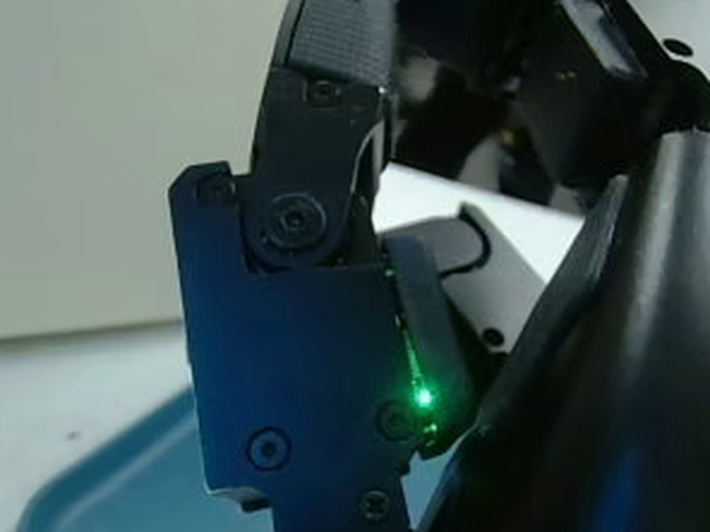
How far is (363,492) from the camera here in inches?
2.90

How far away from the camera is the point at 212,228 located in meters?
0.080

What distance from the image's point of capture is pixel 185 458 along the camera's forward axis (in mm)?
287

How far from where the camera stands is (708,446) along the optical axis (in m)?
0.056

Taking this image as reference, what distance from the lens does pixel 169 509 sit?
0.261 metres

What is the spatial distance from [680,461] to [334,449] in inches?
1.35

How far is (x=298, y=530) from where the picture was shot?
73 mm

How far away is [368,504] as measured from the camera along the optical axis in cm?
7.4

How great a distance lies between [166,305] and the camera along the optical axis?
13.81 inches

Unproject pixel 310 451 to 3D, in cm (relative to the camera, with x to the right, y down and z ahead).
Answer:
(-0.4, 1.9, 7.5)

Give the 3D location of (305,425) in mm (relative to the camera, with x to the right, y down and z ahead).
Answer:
(-5, 17, 75)

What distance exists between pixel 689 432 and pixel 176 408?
26.2cm

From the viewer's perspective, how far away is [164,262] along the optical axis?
34.1 centimetres

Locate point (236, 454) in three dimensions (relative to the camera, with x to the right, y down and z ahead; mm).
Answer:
(-12, 19, 75)
